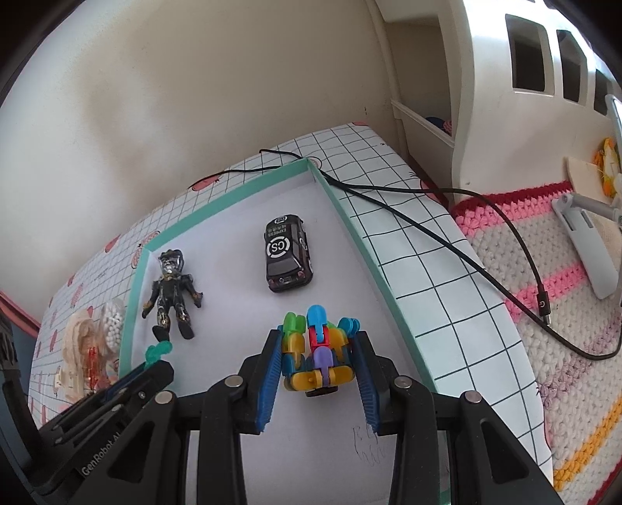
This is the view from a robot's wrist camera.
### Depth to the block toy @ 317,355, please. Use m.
Looks like 0.098 meters.

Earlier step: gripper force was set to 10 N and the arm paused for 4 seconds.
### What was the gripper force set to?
The gripper force was set to 10 N.

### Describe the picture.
A black robot gripper reaches toward a colorful toy on a white tray with a green rim, which also holds a small black toy car and a dark figurine.

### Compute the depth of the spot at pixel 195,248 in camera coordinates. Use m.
Estimated at 0.255 meters.

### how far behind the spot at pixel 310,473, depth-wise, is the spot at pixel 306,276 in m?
0.067 meters.

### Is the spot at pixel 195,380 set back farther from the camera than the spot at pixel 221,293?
no

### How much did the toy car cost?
I can't tell the toy car's price from a photo.

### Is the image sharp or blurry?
The image is mostly sharp, with the toys clearly visible.

